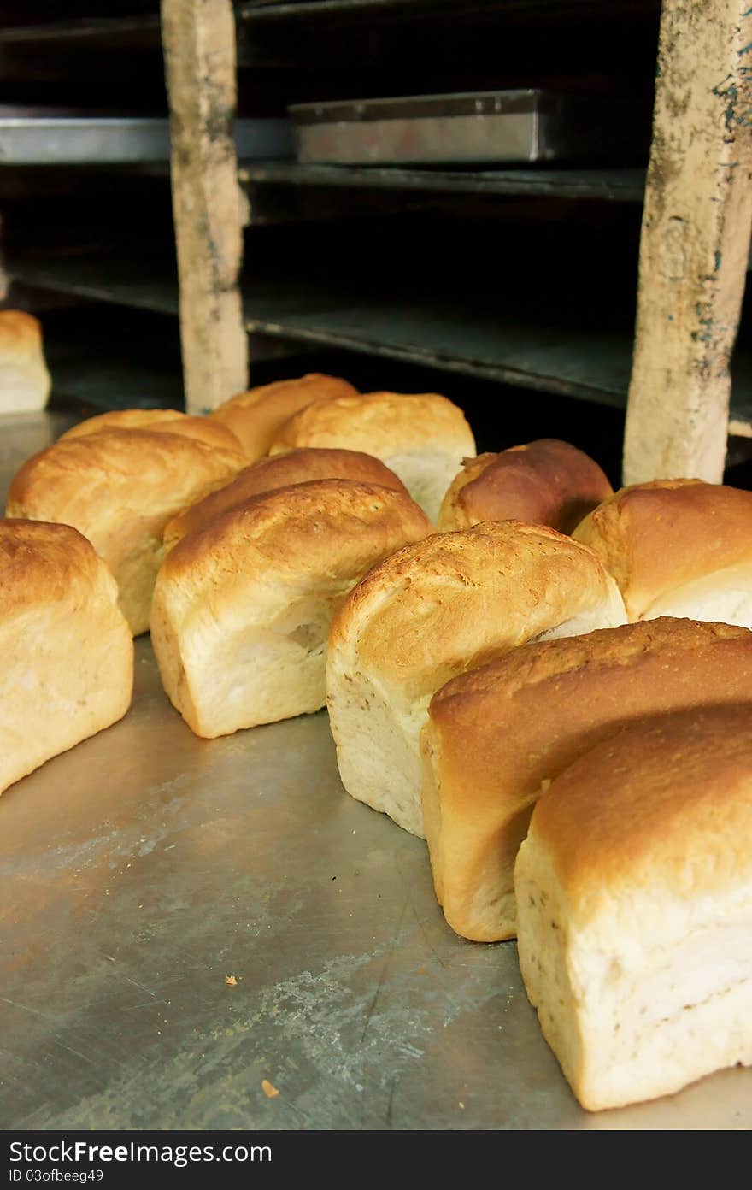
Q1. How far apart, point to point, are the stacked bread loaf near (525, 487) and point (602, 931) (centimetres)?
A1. 38.3 centimetres

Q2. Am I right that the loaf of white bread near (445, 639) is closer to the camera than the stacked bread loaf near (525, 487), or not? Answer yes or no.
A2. yes

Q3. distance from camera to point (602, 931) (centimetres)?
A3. 75.3 centimetres

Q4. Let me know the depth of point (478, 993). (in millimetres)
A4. 828 millimetres

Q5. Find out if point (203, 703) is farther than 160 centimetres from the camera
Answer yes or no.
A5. no

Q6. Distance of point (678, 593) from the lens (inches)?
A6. 38.5 inches

